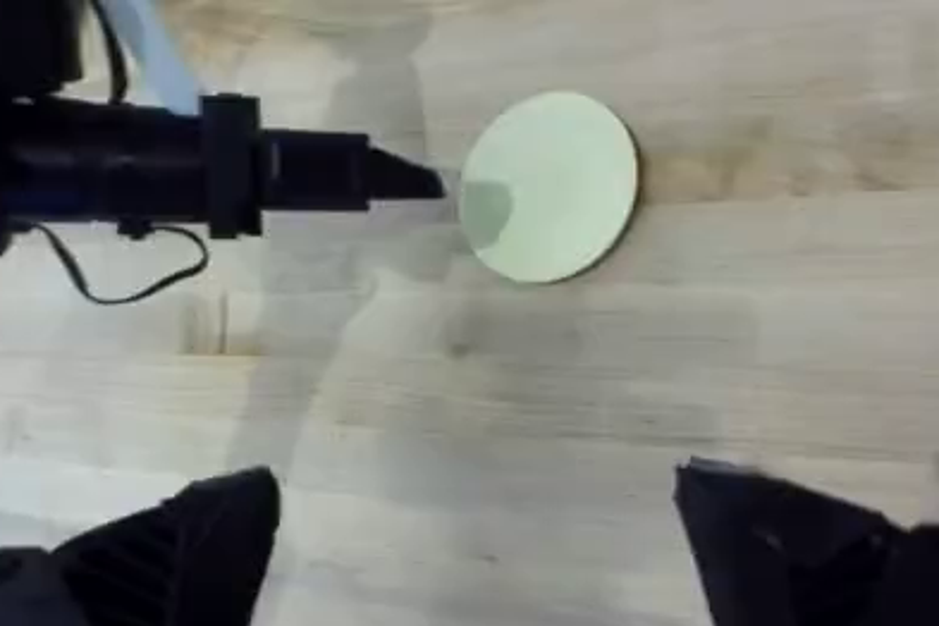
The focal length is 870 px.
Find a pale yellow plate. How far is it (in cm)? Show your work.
Position in the image: (548, 175)
Endpoints: (548, 94), (548, 280)
Size in the image = 280 − 94 = 186 px
Physical size ≈ 11.4 cm
Distance = focal length × physical size ÷ size in the image = 870 × 11.4 ÷ 186 = 53.3 cm
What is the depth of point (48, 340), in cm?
73.7
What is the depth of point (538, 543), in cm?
51.6
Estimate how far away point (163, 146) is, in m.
0.41
